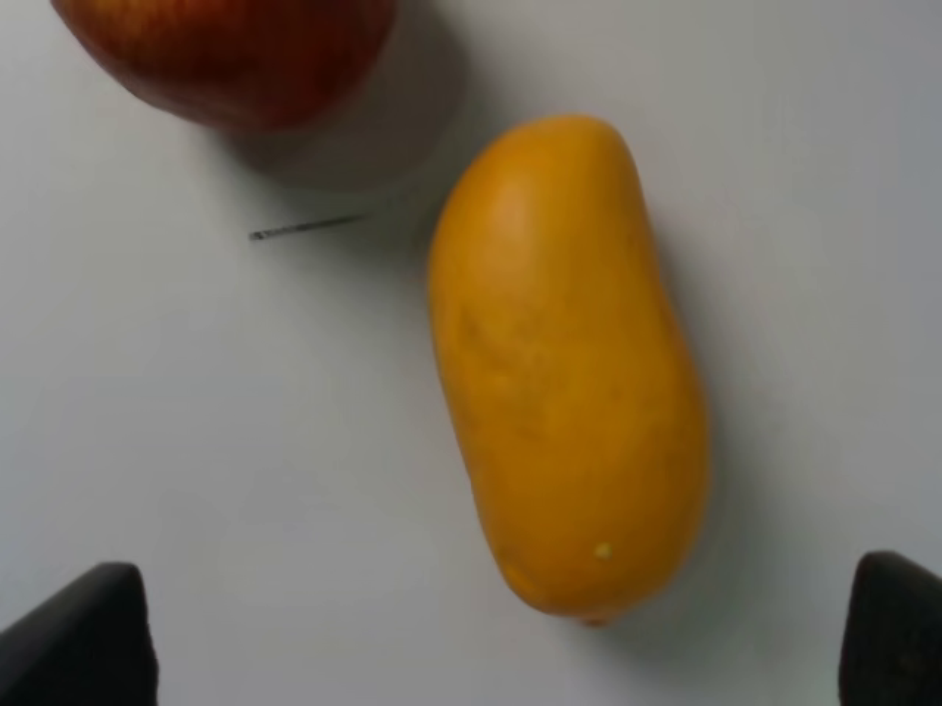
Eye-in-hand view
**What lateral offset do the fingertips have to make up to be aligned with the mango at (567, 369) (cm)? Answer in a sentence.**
The off-center distance of the mango at (567, 369) from the gripper centerline is 2.1 centimetres right.

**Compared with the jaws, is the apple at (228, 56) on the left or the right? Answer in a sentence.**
For alignment with the apple at (228, 56), the direction of travel is left.

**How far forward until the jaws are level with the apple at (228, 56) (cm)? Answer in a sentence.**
Along the tool axis, the apple at (228, 56) sits beyond the tool tip by 10.5 centimetres.

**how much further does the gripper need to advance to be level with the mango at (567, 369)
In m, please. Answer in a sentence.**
The approach-axis offset between the TCP and the mango at (567, 369) is 0.087 metres.

